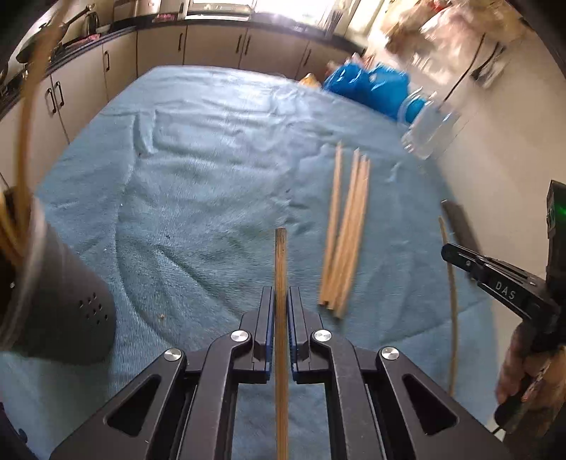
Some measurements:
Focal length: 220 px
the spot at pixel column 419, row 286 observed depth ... 21.0 cm
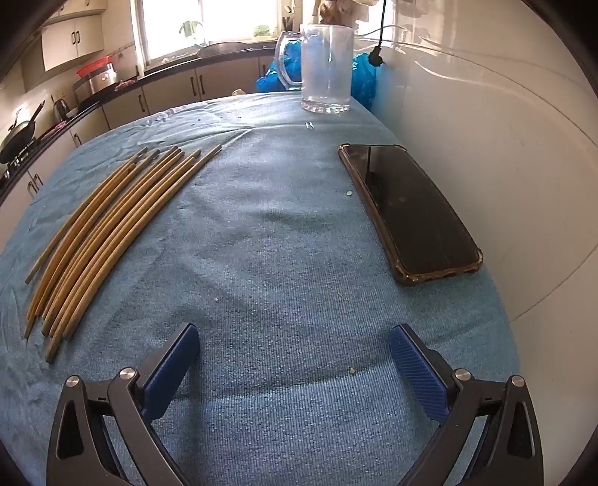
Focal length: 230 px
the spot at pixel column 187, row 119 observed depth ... 30.6 cm
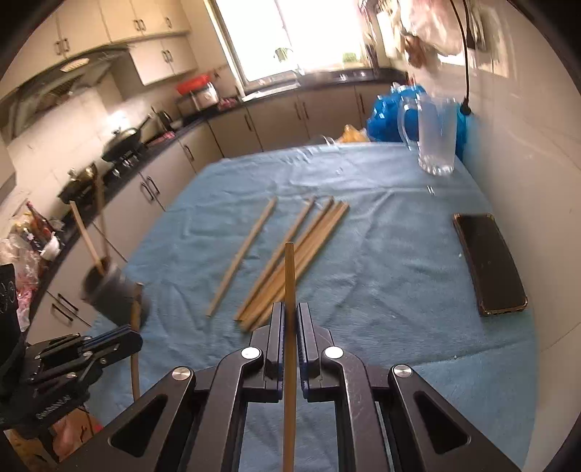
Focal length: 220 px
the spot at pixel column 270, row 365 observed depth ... 7.4 cm
